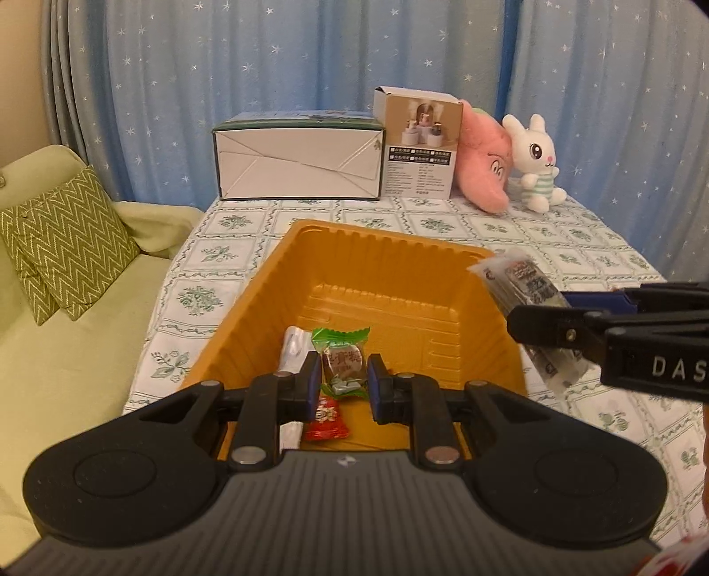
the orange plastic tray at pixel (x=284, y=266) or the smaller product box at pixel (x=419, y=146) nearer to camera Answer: orange plastic tray
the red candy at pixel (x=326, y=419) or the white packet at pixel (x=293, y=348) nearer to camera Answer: red candy
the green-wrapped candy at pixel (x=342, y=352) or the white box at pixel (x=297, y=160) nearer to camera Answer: green-wrapped candy
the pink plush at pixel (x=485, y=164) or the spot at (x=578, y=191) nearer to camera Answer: pink plush at pixel (x=485, y=164)
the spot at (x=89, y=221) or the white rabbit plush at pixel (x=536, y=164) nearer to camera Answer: white rabbit plush at pixel (x=536, y=164)
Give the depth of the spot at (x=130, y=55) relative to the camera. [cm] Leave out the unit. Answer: 72.0
